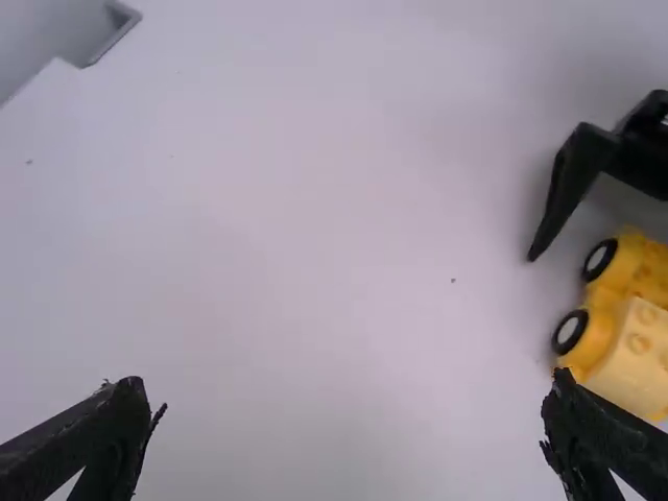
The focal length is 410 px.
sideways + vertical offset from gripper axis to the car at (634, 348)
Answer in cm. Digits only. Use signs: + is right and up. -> (13.7, -5.1)
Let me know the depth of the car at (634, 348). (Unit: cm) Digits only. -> 19.1
